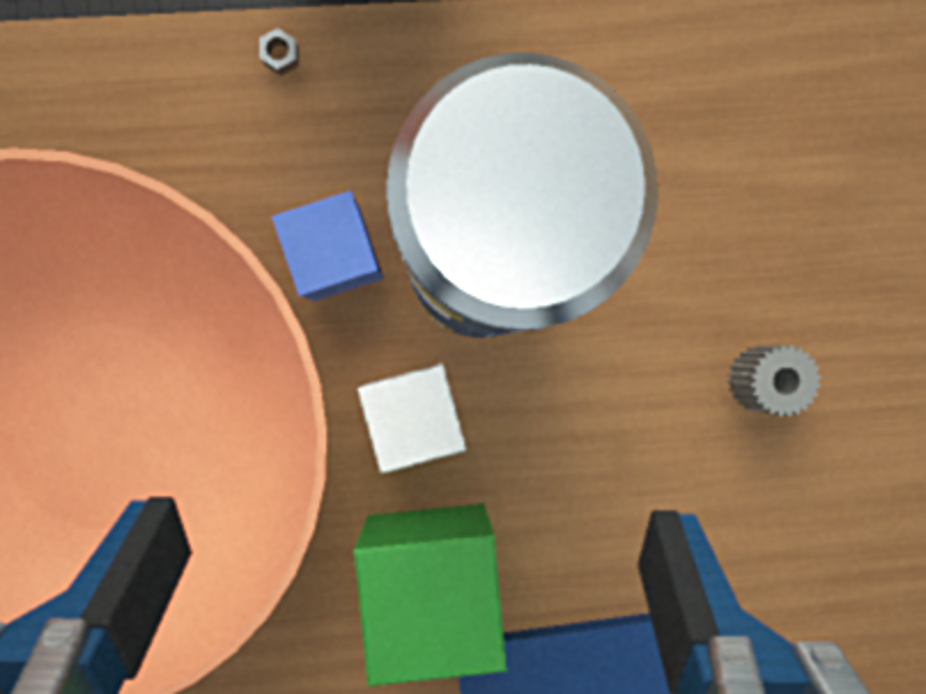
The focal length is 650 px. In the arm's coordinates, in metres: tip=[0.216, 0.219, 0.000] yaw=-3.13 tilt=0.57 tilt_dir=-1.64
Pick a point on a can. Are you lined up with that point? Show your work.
Can: pixel (520, 194)
Going straight down, the gripper lands at: (422, 458)
Gap right in the image ≈ 0.019 m
Gap up in the image ≈ 0.068 m
Image right, in the arm's axes = (cos(yaw), sin(yaw)) = (cos(-3.13), sin(-3.13)) = (-1.000, -0.012)
Image up, in the arm's axes = (-sin(yaw), cos(yaw)) = (0.012, -1.000)
Move = gap right × image right + gap up × image up = 0.019 × (-1.000, -0.012) + 0.068 × (0.012, -1.000) = (-0.018, -0.068) m
Target = tip + move = (0.216, 0.219) + (-0.018, -0.068) = (0.198, 0.151) m
Distance to move = √((-0.018)² + (-0.068)²) = 0.070 m
Lined up (within 0.02 m)? 0.070 ≥ 0.02, so no
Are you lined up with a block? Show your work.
Block: pixel (428, 596)
Going straight down, the gripper lands at: (422, 458)
Gap right in the image ≈ 0.004 m
Gap up in the image ≈ -0.043 m
Image right, in the arm's axes = (cos(yaw), sin(yaw)) = (cos(-3.13), sin(-3.13)) = (-1.000, -0.012)
Image up, in the arm's axes = (-sin(yaw), cos(yaw)) = (0.012, -1.000)
Move = gap right × image right + gap up × image up = 0.004 × (-1.000, -0.012) + (-0.043) × (0.012, -1.000) = (-0.005, 0.043) m
Target = tip + move = (0.216, 0.219) + (-0.005, 0.043) = (0.211, 0.262) m
Distance to move = √((-0.005)² + 0.043²) = 0.043 m
Lined up (within 0.02 m)? 0.043 ≥ 0.02, so no
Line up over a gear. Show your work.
Gear: pixel (789, 382)
Going straight down, the gripper lands at: (422, 458)
Gap right in the image ≈ 0.140 m
Gap up in the image ≈ 0.028 m
Image right, in the arm's axes = (cos(yaw), sin(yaw)) = (cos(-3.13), sin(-3.13)) = (-1.000, -0.012)
Image up, in the arm's axes = (-sin(yaw), cos(yaw)) = (0.012, -1.000)
Move = gap right × image right + gap up × image up = 0.140 × (-1.000, -0.012) + 0.028 × (0.012, -1.000) = (-0.140, -0.030) m
Target = tip + move = (0.216, 0.219) + (-0.140, -0.030) = (0.076, 0.189) m
Distance to move = √((-0.140)² + (-0.030)²) = 0.143 m
Already lined up (within 0.02 m)? 0.143 ≥ 0.02, so no
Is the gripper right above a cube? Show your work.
Cube: pixel (412, 419)
Going straight down, the gripper lands at: (422, 458)
Gap right in the image ≈ -0.004 m
Gap up in the image ≈ 0.014 m
Image right, in the arm's axes = (cos(yaw), sin(yaw)) = (cos(-3.13), sin(-3.13)) = (-1.000, -0.012)
Image up, in the arm's axes = (-sin(yaw), cos(yaw)) = (0.012, -1.000)
Move = gap right × image right + gap up × image up = -0.004 × (-1.000, -0.012) + 0.014 × (0.012, -1.000) = (0.004, -0.014) m
Target = tip + move = (0.216, 0.219) + (0.004, -0.014) = (0.220, 0.205) m
Distance to move = √(0.004² + (-0.014)²) = 0.015 m
Lined up (within 0.02 m)? 0.015 < 0.02, so yes
